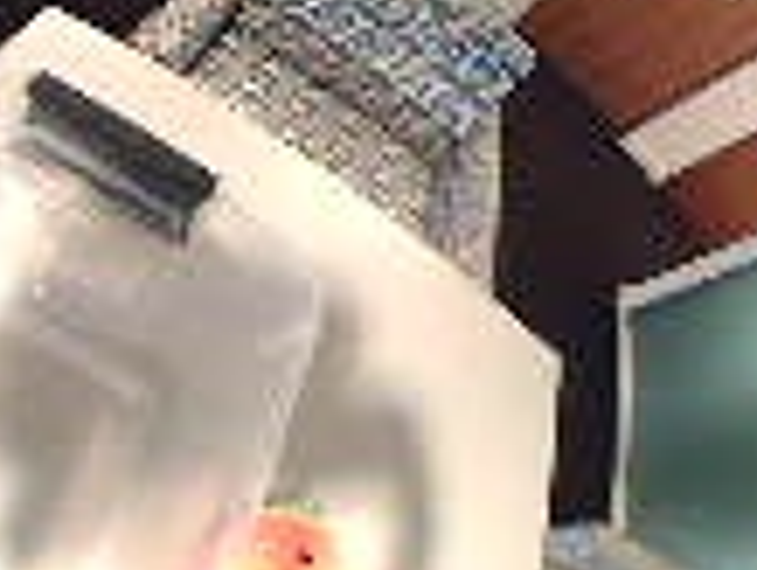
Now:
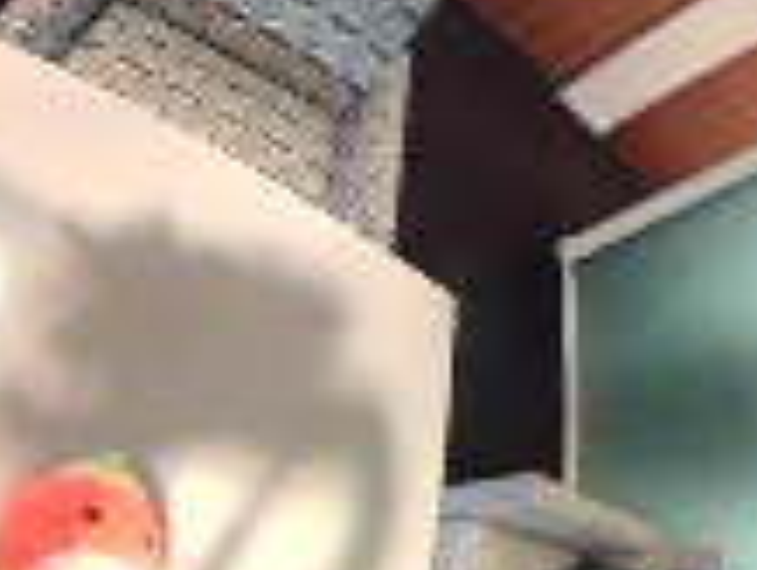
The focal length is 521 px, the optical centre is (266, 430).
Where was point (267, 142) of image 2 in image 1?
[371, 184]
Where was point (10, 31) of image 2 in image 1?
[153, 54]
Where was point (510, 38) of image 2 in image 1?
[575, 83]
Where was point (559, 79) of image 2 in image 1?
[621, 128]
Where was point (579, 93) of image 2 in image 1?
[641, 143]
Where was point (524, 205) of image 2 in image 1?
[586, 252]
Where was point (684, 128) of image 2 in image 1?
[740, 183]
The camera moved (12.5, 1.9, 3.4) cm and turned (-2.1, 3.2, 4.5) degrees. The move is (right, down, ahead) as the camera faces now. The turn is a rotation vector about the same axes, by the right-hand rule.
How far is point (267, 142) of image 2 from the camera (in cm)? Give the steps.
Same point in image 1: (371, 184)
Lens distortion: too large to triangulate
Depth by eye ≈ 104.8 cm
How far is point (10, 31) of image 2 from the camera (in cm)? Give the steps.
Same point in image 1: (153, 54)
Lens distortion: too large to triangulate
Depth by eye ≈ 62.9 cm
